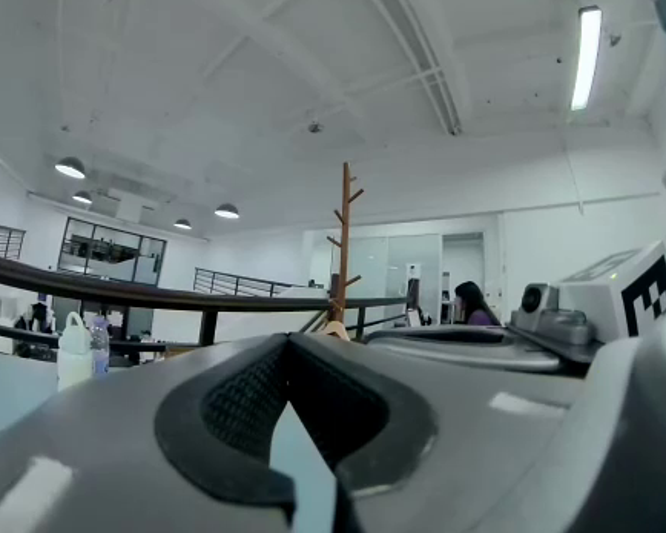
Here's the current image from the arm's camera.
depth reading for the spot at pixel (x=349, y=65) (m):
2.22
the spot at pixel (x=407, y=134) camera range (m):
3.61
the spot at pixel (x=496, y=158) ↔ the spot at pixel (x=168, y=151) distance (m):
6.12
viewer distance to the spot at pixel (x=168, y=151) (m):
3.74
